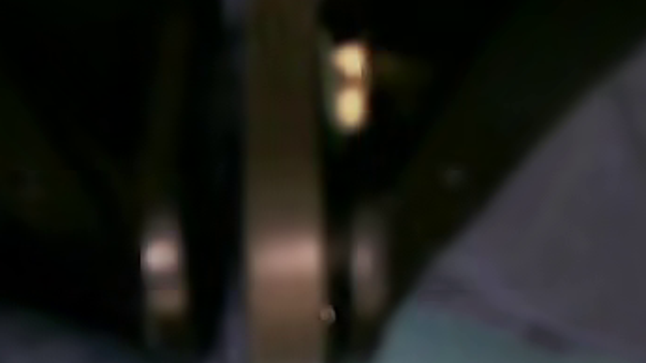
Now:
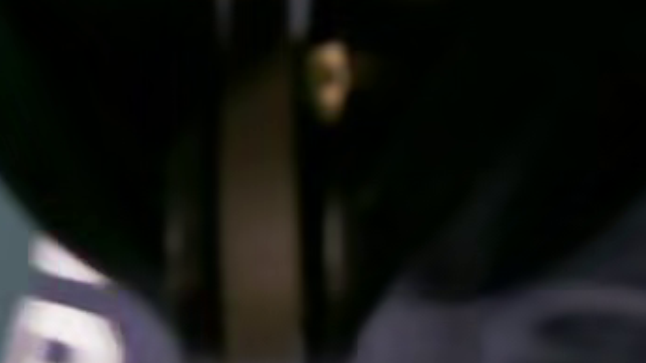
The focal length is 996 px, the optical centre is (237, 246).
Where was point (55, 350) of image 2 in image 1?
hidden
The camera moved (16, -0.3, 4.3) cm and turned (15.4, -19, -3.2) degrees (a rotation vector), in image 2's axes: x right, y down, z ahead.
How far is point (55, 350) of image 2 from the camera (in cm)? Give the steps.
In image 1: hidden, so can't triangulate
Estimated depth: about 20.6 cm
